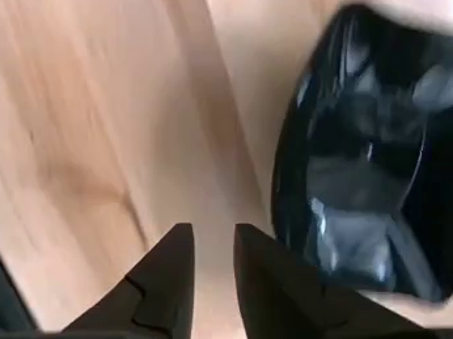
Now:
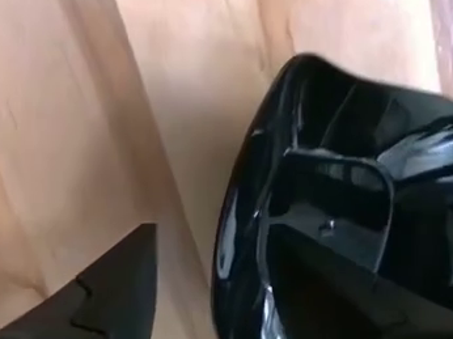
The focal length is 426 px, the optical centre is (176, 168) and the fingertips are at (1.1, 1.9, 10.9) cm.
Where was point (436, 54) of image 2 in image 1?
out of view
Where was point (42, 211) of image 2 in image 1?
[128, 134]
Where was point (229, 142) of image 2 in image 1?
[285, 78]
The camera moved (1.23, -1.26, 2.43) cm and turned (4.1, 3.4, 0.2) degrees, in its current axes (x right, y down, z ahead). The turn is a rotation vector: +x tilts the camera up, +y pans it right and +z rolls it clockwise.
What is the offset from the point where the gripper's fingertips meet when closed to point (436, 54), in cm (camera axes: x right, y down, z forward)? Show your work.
Same point in image 1: out of view, so can't triangulate
Depth ≈ 12.7 cm
Right of the camera = (x - centre x) × depth / focal length = (436 - 176) × 12.7 / 426 = 7.8 cm
Down from the camera = (y - centre y) × depth / focal length = (54 - 168) × 12.7 / 426 = -3.4 cm
Offset = (right, down, depth) - fingertips = (7.8, -3.4, 12.7) - (1.1, 1.9, 10.9) = (6.7, -5.3, 1.8) cm
Between the fingers? no
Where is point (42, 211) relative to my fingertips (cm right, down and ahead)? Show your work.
Same point in image 1: (128, 134)
Lens distortion: small
Without the rotation = (128, 134) rotated by (-4.1, -3.4, -0.2) degrees = (102, 165)
Disparity in x = 102 - 42 = 60 px
Pixels from centre = 102 - 176 = -74 px
Depth = (focal length × move right - pixels from centre × move ahead) / disparity = (426 × 1.23 - (-74) × 2.43) / 60 = (523.98 - (-179.82)) / 60 = 703.8 / 60 = 11.7 cm
Right of the camera = (x - centre x) × depth / focal length = (42 - 176) × 11.7 / 426 = -3.7 cm
Down from the camera = (y - centre y) × depth / focal length = (211 - 168) × 11.7 / 426 = 1.2 cm
Offset = (right, down, depth) - fingertips = (-3.7, 1.2, 11.7) - (1.1, 1.9, 10.9) = (-4.8, -0.7, 0.8) cm
Between the fingers? maybe
